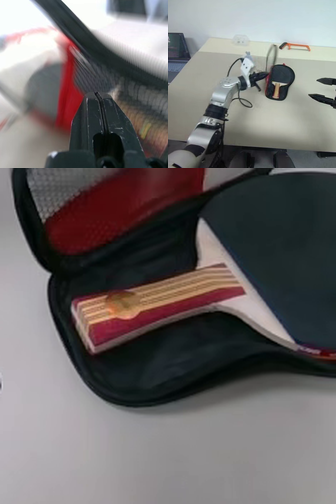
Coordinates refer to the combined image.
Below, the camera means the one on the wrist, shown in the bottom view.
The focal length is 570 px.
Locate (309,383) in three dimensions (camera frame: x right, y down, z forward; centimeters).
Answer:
(7.4, 2.5, 30.5)

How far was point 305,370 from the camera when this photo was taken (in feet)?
1.013

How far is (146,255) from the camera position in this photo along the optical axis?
340 millimetres

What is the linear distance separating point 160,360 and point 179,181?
10.0cm

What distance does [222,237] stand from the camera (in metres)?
0.350

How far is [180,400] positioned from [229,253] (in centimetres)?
10.2

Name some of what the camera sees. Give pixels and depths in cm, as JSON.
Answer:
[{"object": "table tennis paddle", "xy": [322, 266], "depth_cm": 34.8}, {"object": "open case", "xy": [143, 385], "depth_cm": 28.9}]

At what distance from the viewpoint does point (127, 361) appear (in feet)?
0.972

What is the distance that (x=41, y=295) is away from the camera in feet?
1.048

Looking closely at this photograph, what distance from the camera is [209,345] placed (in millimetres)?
309

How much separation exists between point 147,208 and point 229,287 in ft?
0.209

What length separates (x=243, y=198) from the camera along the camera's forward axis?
1.213ft

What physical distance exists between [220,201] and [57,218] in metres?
0.127

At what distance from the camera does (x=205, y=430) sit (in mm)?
283

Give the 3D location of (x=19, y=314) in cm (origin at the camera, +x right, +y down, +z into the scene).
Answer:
(-8.3, -1.2, 31.0)
